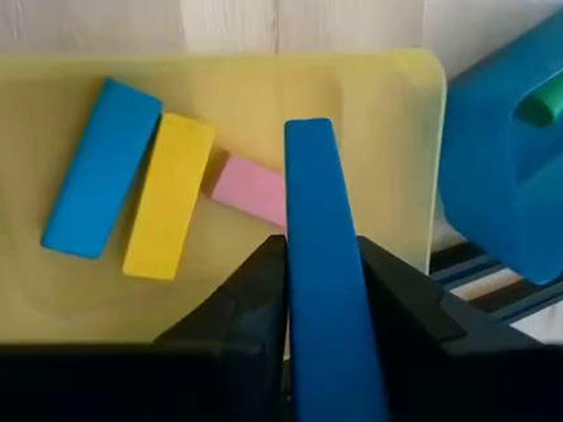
If this scene were split into depth-ordered layers for compositing, would the layer for the pink block at (x=250, y=191) sit above the layer for the long blue bar? Format: JSON
Answer:
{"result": "no"}
When the yellow block at (x=167, y=195) is spotted after the long blue bar during a straight side-to-side glance across the photo, toward which side, right or left, is the glance moving? Format: JSON
Answer:
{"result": "left"}
If a text caption were centered exactly between the blue block at (x=103, y=164) and the long blue bar, on which side of the caption would the blue block at (x=103, y=164) be: left or right? Format: JSON
Answer:
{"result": "left"}
When rendering a z-buffer whose values increase with distance from the camera, which has the larger value, the long blue bar or the blue block at (x=103, y=164)? Format: JSON
Answer:
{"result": "the blue block"}
In a coordinate system for this image where y increases upward, would the blue block at (x=103, y=164) get a lower y value than the long blue bar? Format: JSON
Answer:
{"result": "no"}
Suppose a haze effect is added that grows stronger toward the bottom of the picture; which of the blue block at (x=103, y=164) or the long blue bar looks hazier? Format: JSON
Answer:
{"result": "the long blue bar"}
